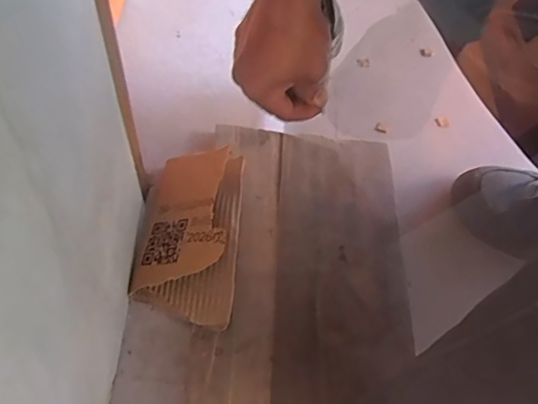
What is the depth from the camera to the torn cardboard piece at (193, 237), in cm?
52.2
